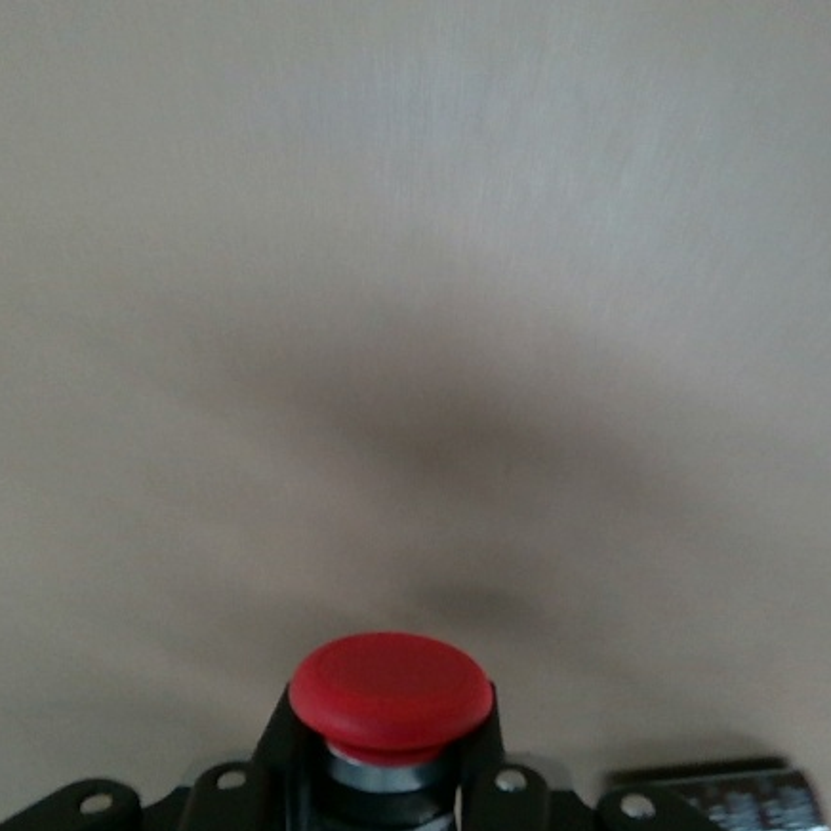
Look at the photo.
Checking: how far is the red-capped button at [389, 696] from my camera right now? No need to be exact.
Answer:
13cm
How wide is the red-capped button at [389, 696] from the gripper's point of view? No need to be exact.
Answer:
4cm
